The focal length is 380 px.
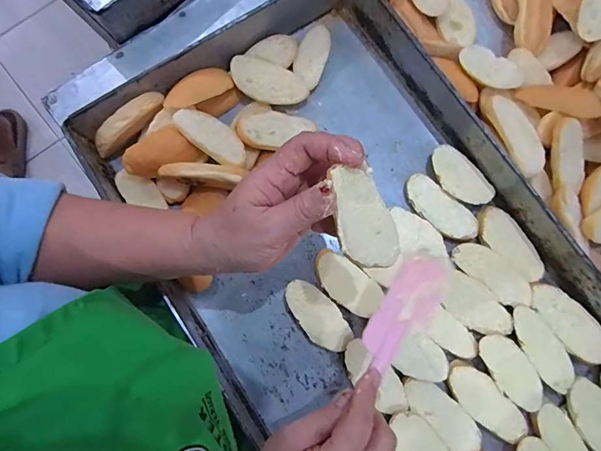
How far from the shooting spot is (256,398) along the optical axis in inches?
15.69

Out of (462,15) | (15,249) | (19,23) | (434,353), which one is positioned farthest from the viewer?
(19,23)

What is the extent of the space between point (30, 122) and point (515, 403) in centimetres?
135.4

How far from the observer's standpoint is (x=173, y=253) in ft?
0.908

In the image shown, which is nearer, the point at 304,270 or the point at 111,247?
the point at 111,247

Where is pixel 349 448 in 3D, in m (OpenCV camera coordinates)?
(0.032, 0.145, 0.248)

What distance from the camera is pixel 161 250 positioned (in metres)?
0.276

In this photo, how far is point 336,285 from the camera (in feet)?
1.327

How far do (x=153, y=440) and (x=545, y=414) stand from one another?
37.9cm

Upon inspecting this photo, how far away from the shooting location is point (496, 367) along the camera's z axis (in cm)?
38.7

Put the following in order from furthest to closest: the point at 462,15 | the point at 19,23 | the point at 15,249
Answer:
the point at 19,23 → the point at 462,15 → the point at 15,249

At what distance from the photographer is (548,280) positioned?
41.6 cm

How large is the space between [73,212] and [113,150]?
0.175 m

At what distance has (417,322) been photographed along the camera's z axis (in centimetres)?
39.6

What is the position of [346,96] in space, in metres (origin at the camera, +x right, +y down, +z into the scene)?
(0.056, -0.157, 0.463)

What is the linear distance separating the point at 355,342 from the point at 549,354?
202 millimetres

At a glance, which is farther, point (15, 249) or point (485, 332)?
point (485, 332)

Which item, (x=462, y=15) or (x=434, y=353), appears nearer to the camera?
(x=434, y=353)

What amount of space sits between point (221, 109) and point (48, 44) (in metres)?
1.238

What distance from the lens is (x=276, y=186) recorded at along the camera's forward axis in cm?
25.7

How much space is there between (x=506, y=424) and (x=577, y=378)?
0.310ft

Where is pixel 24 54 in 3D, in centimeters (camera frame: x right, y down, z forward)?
(-93.4, -57.9, 128.8)

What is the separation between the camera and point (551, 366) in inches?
15.42
